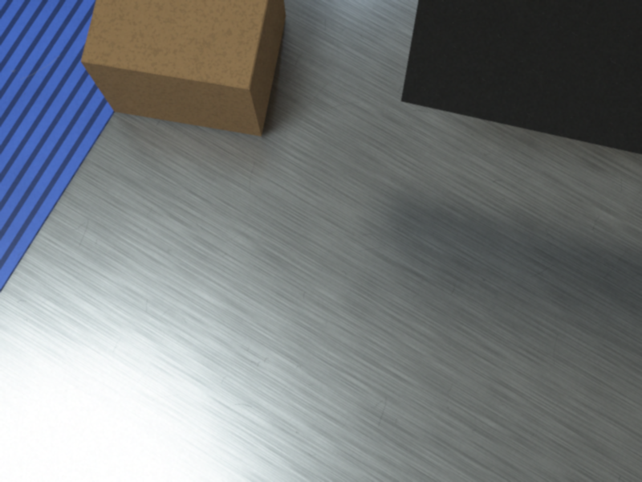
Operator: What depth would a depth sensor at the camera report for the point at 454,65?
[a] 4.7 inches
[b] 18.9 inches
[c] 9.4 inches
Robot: [b]
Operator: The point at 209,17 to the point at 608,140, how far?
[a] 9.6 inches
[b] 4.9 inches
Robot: [a]
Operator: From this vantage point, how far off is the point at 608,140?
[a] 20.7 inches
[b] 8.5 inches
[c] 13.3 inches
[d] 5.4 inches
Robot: [a]
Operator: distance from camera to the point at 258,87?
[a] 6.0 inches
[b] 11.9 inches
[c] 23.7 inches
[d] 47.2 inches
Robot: [c]
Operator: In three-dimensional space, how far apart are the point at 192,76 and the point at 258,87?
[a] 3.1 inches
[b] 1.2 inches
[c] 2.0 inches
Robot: [c]
